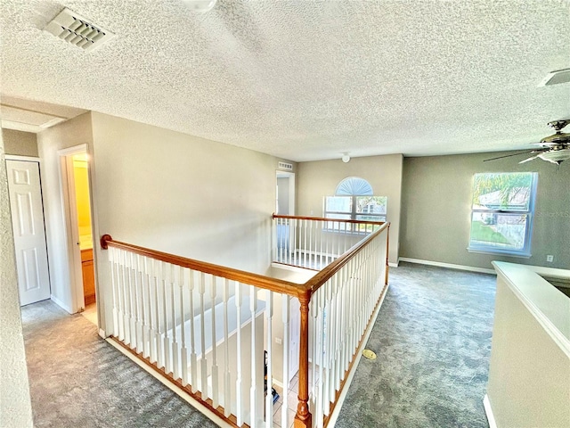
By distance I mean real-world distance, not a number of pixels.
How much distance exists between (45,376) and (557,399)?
330cm

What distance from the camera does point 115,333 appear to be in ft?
8.02

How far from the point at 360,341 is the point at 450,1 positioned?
102 inches

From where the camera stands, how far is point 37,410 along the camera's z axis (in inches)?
65.5

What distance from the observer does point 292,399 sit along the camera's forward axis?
3387 mm

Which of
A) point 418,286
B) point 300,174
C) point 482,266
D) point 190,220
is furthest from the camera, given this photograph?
point 300,174

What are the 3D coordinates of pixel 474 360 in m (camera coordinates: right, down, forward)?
(1.79, 1.39, 2.26)

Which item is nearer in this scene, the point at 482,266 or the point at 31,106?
the point at 31,106

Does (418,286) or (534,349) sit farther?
(418,286)

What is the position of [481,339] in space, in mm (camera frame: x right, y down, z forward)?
(2120, 1351, 2578)

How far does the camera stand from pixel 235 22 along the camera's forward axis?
117 cm

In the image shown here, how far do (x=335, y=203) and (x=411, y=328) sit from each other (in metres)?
3.47

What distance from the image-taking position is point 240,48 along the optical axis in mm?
1360

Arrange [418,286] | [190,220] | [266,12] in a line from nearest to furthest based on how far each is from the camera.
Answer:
[266,12]
[190,220]
[418,286]

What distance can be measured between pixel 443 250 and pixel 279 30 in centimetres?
541

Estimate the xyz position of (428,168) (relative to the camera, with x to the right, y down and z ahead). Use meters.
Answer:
(3.08, -0.96, 5.12)

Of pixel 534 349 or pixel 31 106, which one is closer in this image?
pixel 534 349

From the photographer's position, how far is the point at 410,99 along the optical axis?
2.08m

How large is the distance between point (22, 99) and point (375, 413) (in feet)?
12.4

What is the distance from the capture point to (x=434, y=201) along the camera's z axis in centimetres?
511

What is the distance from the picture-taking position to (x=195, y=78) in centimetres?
169

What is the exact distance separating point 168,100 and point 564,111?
3731 mm

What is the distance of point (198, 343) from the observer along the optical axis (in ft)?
8.99
